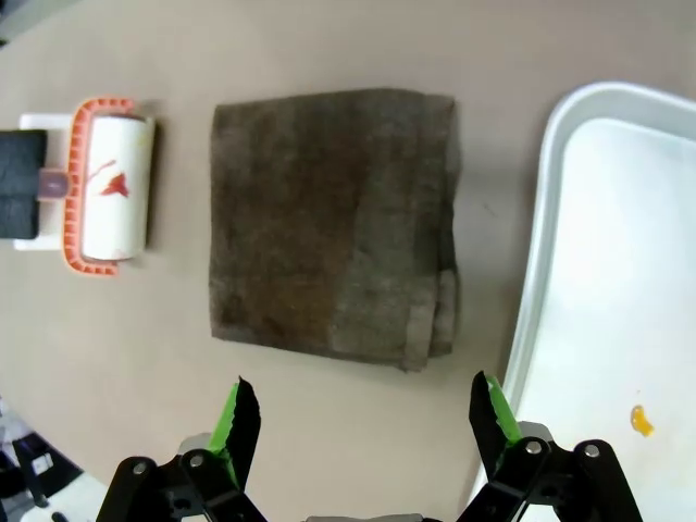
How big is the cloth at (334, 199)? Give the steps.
Real size ≈ 16.4 cm
Edge pixels: (333, 356), (335, 92)
Size in the image = √((335 - 333)² + (356 - 92)²) = 264 px
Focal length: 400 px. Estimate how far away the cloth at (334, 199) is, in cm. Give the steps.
Distance = focal length · real size / size in the image = 400 · 16.4 / 264 = 24.8 cm
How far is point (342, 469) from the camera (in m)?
0.27
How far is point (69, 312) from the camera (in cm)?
35.7
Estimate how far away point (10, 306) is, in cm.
41.7
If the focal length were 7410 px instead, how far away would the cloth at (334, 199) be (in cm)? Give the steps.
Distance = focal length · real size / size in the image = 7410 · 16.4 / 264 = 460.3 cm
